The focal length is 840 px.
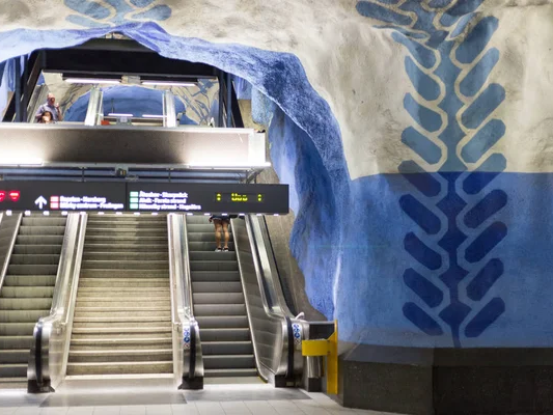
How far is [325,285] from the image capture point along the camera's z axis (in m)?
12.2

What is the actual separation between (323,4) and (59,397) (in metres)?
5.42

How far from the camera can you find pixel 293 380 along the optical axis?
36.1 ft

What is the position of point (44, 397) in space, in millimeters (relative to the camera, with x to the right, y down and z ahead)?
(-2731, 2238, 9872)

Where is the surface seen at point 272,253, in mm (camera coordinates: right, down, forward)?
(-73, 815, 14769)

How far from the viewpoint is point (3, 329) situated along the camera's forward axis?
41.9ft

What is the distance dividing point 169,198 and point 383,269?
270 cm

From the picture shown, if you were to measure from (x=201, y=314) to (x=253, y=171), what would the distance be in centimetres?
249

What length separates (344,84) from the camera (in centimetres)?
910

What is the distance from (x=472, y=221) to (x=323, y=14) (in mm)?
2608

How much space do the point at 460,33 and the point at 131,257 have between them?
29.9 feet

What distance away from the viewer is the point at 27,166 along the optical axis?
1221cm

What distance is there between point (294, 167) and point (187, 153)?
2.21 metres

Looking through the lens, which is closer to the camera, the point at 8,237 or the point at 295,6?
the point at 295,6

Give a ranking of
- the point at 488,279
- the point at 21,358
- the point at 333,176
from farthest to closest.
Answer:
the point at 21,358 → the point at 333,176 → the point at 488,279

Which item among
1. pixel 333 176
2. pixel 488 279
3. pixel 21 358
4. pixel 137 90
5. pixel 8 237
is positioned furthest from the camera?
pixel 137 90

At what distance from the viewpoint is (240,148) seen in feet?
40.4

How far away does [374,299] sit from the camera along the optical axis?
341 inches

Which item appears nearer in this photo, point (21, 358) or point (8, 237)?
point (21, 358)

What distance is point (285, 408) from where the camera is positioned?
891 centimetres

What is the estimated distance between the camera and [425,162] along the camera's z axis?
8423mm

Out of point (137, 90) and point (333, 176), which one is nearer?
point (333, 176)

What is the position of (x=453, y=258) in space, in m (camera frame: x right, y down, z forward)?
(1.78, 0.51, 8.34)
